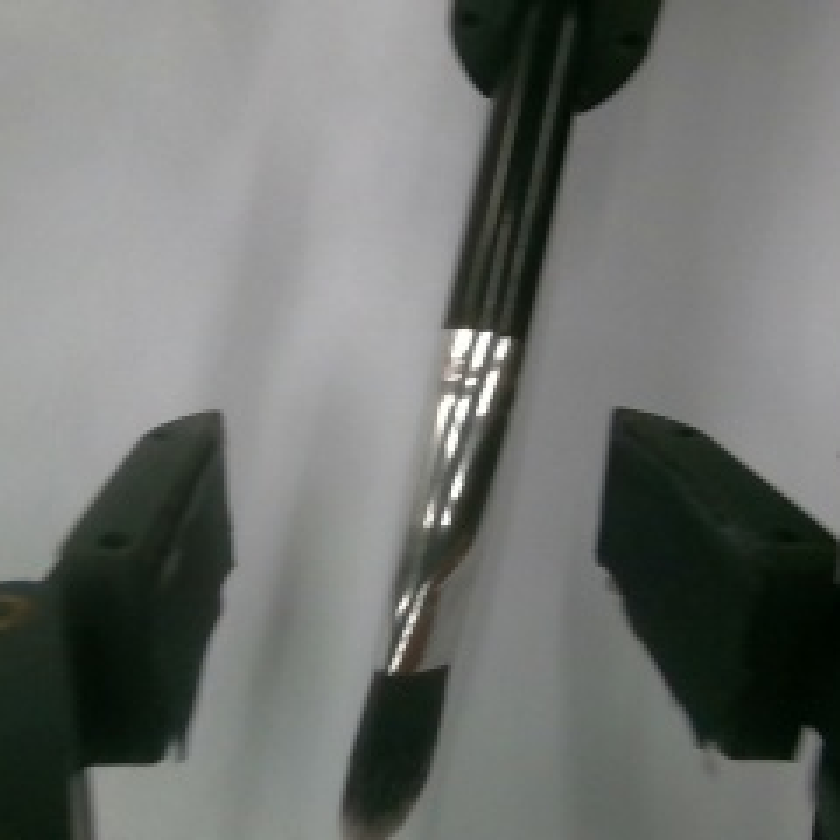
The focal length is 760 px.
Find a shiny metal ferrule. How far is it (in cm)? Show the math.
Position in the image: (484, 355)
Edge pixels: (419, 671), (486, 335)
Size in pixels = √((486 - 419)² + (671 - 335)²) = 343 px
Actual size ≈ 4.7 cm
Distance = focal length × actual size / size in pixels = 760 × 4.7 / 343 = 10.4 cm
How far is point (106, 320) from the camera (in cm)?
16.5
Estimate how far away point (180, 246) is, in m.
0.171
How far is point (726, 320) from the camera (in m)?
0.176
